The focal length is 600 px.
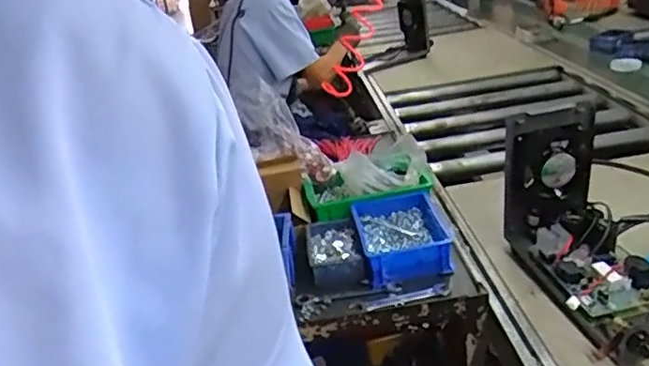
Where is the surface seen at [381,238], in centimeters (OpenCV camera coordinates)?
(10.5, 10.3, 111.0)

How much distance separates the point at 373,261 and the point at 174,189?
0.862 metres

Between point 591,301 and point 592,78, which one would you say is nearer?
point 591,301

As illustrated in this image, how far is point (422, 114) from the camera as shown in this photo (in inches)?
74.12

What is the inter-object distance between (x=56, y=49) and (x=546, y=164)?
3.201ft

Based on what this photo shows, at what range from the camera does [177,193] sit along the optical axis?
0.176 metres

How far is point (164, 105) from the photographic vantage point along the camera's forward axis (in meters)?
0.175

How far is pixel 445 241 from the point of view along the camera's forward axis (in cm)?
103.1

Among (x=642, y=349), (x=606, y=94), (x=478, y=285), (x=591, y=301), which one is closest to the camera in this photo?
(x=642, y=349)

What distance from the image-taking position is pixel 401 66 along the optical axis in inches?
92.17

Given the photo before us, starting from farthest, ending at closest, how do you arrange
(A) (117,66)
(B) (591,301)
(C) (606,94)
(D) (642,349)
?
(C) (606,94)
(B) (591,301)
(D) (642,349)
(A) (117,66)

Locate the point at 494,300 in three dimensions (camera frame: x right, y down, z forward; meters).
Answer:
(0.268, 0.186, 0.947)

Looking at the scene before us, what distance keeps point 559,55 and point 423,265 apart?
4.987 feet

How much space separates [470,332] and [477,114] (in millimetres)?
946

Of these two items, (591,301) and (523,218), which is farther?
(523,218)

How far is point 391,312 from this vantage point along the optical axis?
3.089ft

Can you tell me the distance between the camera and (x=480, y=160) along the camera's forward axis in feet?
4.893

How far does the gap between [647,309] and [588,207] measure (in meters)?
0.195

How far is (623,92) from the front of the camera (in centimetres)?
177.1

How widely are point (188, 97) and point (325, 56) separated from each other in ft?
7.473

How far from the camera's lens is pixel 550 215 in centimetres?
104.2

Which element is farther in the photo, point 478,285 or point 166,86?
point 478,285

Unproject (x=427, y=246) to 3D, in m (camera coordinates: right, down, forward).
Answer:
(0.178, 0.110, 1.045)
